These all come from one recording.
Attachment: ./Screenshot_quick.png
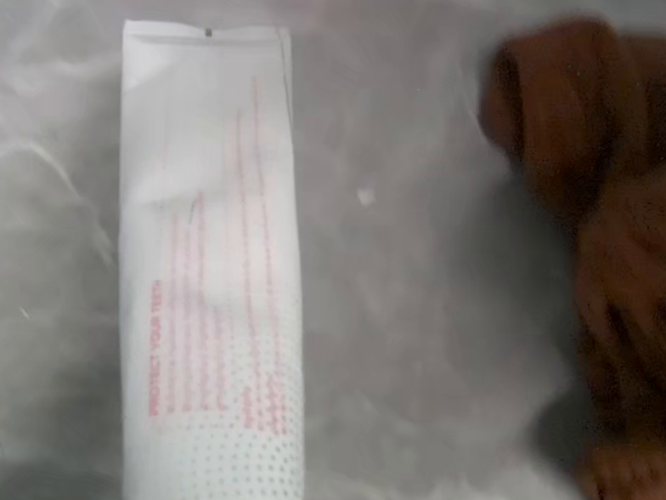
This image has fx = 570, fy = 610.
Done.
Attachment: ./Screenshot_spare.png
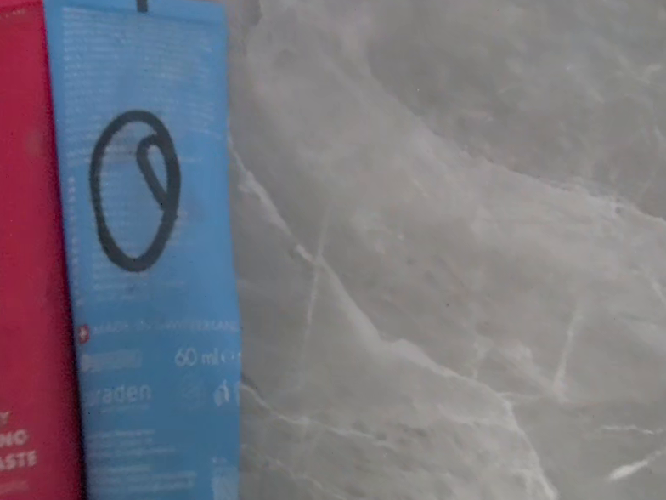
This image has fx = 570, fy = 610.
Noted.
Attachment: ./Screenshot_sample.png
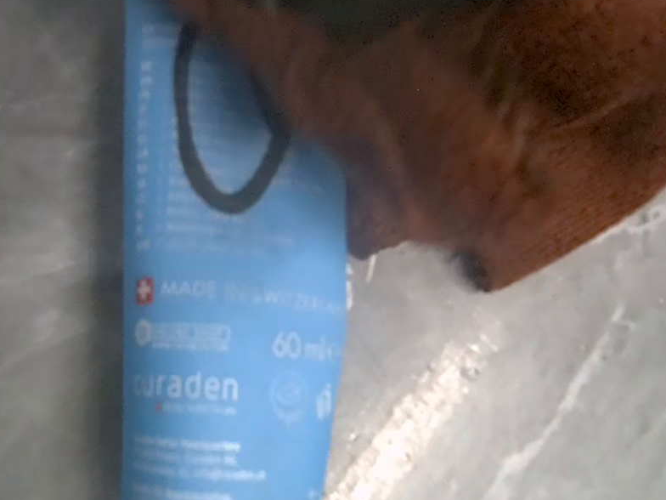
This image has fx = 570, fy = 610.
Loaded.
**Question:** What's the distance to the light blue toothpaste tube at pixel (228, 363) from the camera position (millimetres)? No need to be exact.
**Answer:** 80

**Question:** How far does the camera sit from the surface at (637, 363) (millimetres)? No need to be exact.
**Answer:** 129

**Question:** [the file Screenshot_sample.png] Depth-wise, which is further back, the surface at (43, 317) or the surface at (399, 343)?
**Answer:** surface at (399, 343)

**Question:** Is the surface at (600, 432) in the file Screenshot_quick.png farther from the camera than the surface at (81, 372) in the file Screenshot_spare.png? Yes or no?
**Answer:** yes

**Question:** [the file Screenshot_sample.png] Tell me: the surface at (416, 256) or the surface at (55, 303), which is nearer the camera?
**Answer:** surface at (55, 303)

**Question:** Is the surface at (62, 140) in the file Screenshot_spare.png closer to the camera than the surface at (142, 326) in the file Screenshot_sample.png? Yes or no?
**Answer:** no

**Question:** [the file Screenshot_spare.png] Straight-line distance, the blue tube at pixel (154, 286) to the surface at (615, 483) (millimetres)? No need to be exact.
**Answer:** 125

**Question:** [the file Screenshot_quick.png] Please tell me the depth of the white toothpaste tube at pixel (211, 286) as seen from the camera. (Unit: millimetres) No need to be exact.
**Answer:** 108

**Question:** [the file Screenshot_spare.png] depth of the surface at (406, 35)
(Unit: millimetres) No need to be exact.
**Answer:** 167

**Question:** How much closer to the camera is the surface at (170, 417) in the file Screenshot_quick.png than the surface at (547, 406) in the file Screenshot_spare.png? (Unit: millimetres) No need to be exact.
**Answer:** 60

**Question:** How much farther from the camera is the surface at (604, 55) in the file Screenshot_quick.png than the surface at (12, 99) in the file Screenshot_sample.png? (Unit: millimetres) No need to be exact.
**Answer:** 123

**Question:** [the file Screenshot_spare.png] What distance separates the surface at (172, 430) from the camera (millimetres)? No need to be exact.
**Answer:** 106

